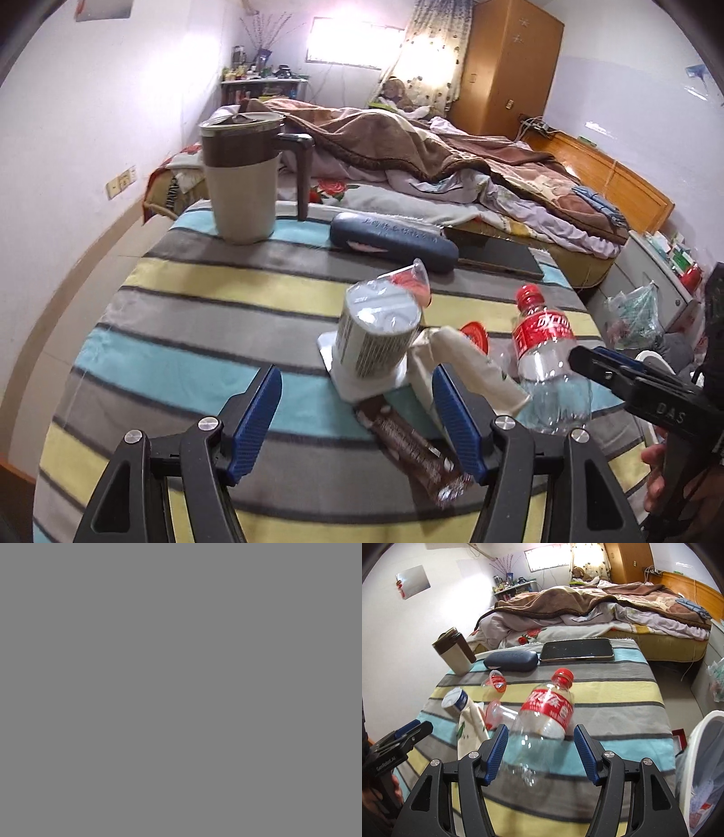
- camera depth of the tablet at (577, 649): 0.277 meters
- camera-to-striped table at (617, 688) distance: 0.193 meters
- the surface at (421, 661) depth (from camera): 0.965 meters
- the tablet at (577, 649) ↔ the striped table at (617, 688) distance: 0.127 meters
- spatial distance the surface at (473, 680) to the surface at (495, 672): 0.112 meters
- the surface at (434, 630) to the surface at (489, 678) straight line: 1.428 meters
